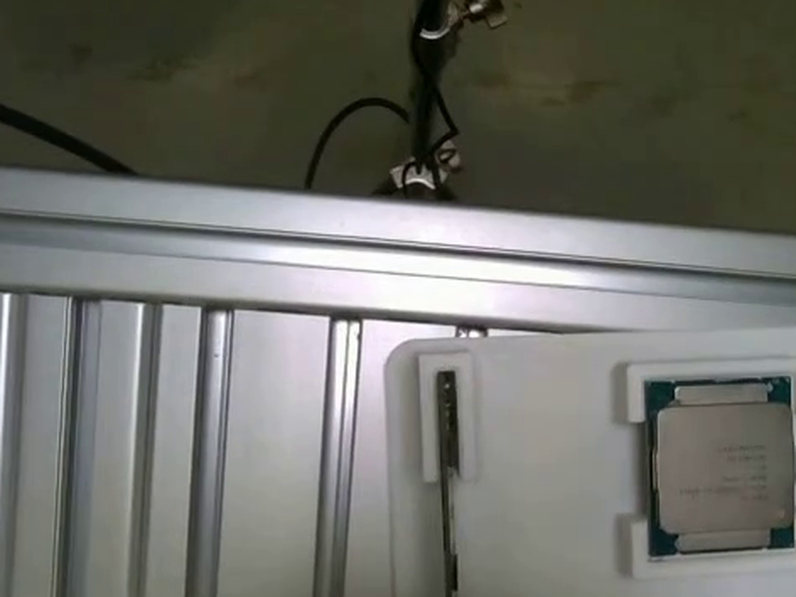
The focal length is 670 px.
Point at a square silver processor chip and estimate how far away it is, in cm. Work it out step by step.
Pixel: (726, 457)
Edge pixels: (722, 405), (728, 548)
Span in the image = sqrt((728 - 722)^2 + (548 - 405)^2) = 143 px
Physical span ≈ 4.3 cm
Distance = focal length * physical span / span in the image = 670 * 4.3 / 143 = 20.1 cm
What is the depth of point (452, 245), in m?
0.210
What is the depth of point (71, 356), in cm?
20.4
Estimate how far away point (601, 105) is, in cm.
108.1
